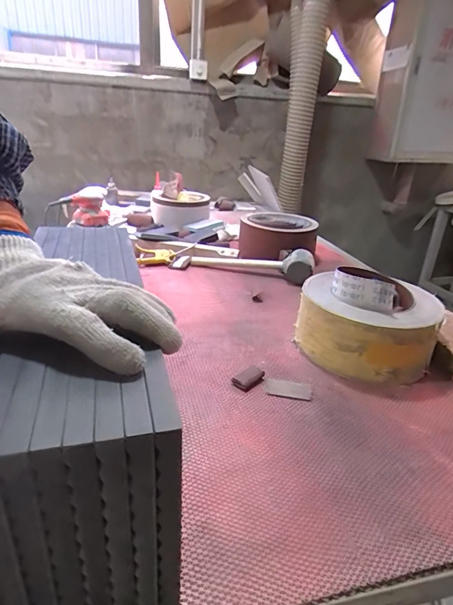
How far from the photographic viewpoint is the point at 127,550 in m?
0.239

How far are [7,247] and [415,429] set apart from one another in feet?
1.883

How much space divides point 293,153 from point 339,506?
2073mm

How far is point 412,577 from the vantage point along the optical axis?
386 mm

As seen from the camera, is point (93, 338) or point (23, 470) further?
point (93, 338)

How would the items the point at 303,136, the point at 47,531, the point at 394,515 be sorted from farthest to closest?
the point at 303,136, the point at 394,515, the point at 47,531

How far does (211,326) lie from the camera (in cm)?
82.0

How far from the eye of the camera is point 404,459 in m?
0.522

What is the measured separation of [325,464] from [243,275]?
26.32 inches

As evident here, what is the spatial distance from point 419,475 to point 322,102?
2.156 metres

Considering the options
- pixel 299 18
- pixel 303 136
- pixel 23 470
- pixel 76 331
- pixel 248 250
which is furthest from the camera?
pixel 303 136

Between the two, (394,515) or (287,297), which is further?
(287,297)

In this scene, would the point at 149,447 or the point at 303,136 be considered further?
the point at 303,136

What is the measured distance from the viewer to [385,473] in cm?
49.8

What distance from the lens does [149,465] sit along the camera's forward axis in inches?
8.44

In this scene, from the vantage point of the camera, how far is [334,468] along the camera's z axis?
50.5cm

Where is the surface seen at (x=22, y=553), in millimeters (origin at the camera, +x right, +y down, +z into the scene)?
(-112, 137, 216)

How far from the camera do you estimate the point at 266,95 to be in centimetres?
211.7

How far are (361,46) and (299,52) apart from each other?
29.3cm

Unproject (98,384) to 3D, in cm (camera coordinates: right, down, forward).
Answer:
(-7.9, 5.1, 24.2)

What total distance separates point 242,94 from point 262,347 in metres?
1.797

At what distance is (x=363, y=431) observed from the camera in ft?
1.867

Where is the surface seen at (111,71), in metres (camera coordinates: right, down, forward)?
(-0.572, -1.146, 1.958)
